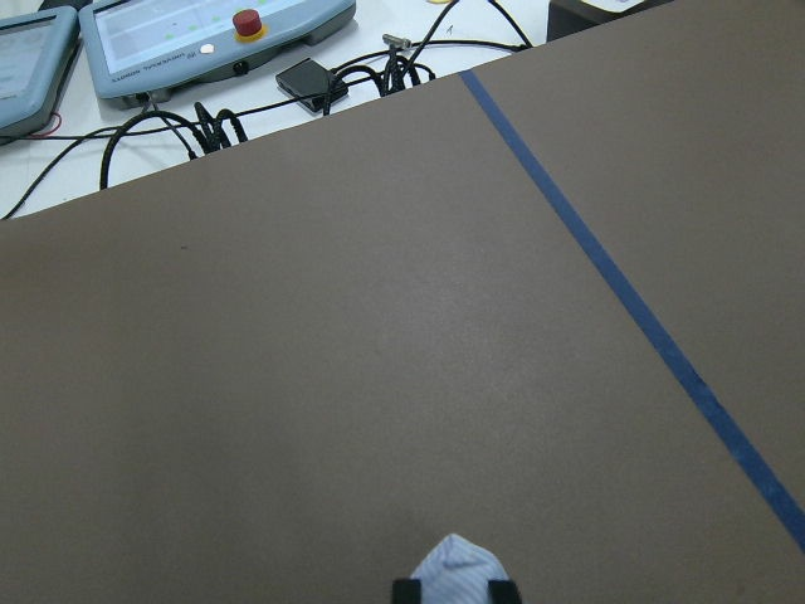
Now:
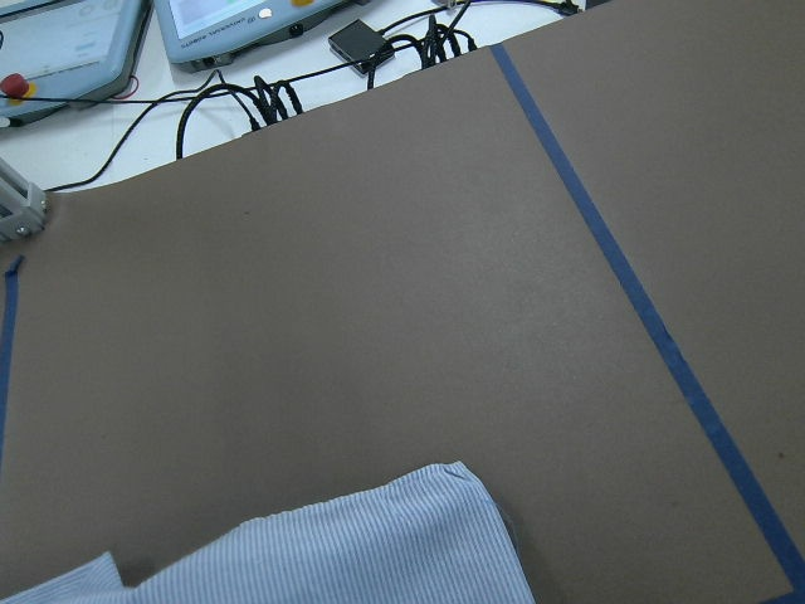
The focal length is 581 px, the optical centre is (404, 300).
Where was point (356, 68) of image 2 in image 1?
[306, 105]
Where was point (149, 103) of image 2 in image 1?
[72, 140]
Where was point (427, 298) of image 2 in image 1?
[406, 343]
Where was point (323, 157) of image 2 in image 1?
[276, 186]
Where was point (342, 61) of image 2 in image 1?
[291, 97]
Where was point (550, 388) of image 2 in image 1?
[566, 447]
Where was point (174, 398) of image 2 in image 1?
[82, 479]
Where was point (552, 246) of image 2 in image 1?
[550, 279]
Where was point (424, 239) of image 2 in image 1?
[399, 275]
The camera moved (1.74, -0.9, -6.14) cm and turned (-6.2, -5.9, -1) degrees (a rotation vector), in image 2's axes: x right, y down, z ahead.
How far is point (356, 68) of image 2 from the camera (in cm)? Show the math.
Same point in image 1: (306, 105)
Lens distortion: small
With the camera's turn undone = (306, 105) rotated by (6.2, 5.9, 1) degrees = (368, 34)
Shift in y = 34 − 68 = -34 px
Pixels from centre = 34 − 300 = -266 px
Depth = (focal length × move down − pixels from centre × move ahead) / shift = (581 × (-0.9) − (-266) × (-6.14)) / (-34) = (-522.9 − 1633.24) / (-34) = -2156.14 / (-34) = 63.4 cm
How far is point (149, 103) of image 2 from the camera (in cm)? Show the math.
Same point in image 1: (72, 140)
Lens distortion: small
With the camera's turn undone = (72, 140) rotated by (6.2, 5.9, 1) degrees = (140, 75)
Shift in y = 75 − 103 = -28 px
Pixels from centre = 75 − 300 = -225 px
Depth = (focal length × move down − pixels from centre × move ahead) / shift = (581 × (-0.9) − (-225) × (-6.14)) / (-28) = (-522.9 − 1381.5) / (-28) = -1904.4 / (-28) = 68.0 cm
